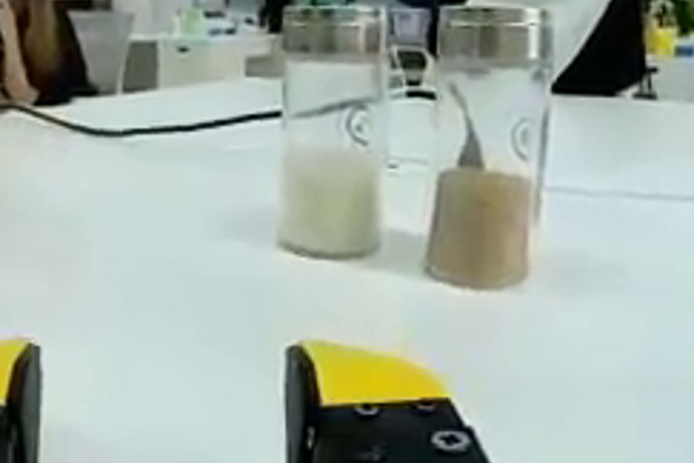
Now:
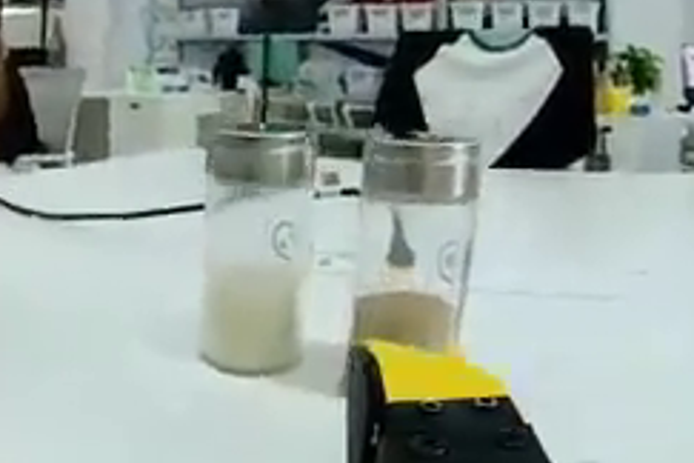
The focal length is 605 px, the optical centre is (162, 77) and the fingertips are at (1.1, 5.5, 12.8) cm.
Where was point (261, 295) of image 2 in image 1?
[341, 181]
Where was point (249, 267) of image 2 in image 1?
[327, 151]
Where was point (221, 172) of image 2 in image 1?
[297, 47]
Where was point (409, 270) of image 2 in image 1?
[481, 168]
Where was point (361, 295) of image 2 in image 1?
[442, 173]
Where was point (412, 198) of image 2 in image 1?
[486, 64]
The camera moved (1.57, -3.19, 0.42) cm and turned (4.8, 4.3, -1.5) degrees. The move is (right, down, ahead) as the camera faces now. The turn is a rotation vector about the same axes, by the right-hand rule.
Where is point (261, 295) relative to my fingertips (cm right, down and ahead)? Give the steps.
In image 1: (341, 181)
Lens distortion: too large to triangulate
Depth by eye ≈ 27.4 cm
Right of the camera ≈ 4.7 cm
Down from the camera ≈ 10.5 cm
From the fingertips = (right, down, depth) − fingertips = (4.7, 10.5, 27.4) − (1.1, 5.5, 12.8) = (3.6, 5.0, 14.6) cm
Would the fingertips close on that exact spot? no
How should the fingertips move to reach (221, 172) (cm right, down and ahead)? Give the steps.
In image 1: (297, 47)
Lens distortion: small
Without the rotation = (297, 47) rotated by (-4.8, -4.3, 1.5) degrees = (250, 101)
Parallax in y = 101 − 172 = -71 px
Pixels from centre = 101 − 77 = 24 px
Depth = (focal length × move down − pixels from centre × move ahead) ÷ parallax = (605 × (-3.19) − 24 × 0.42) ÷ (-71) = (-1929.95 − 10.08) ÷ (-71) = -1940.03 ÷ (-71) = 27.3 cm
Right of the camera = (x − centre x) × depth ÷ focal length = (221 − 162) × 27.3 ÷ 605 = 2.7 cm
Down from the camera = (y − centre y) × depth ÷ focal length = (172 − 77) × 27.3 ÷ 605 = 4.3 cm
From the fingertips = (right, down, depth) − fingertips = (2.7, 4.3, 27.3) − (1.1, 5.5, 12.8) = (1.6, -1.2, 14.5) cm
Would the fingertips close on that exact spot? no
